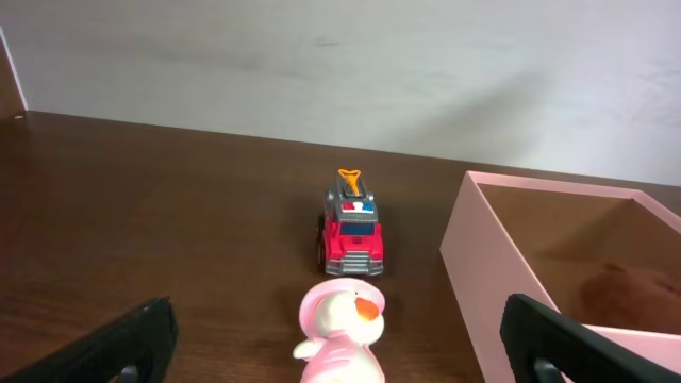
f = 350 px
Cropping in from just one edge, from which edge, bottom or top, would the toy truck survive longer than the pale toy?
bottom
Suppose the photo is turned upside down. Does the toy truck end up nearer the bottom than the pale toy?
yes
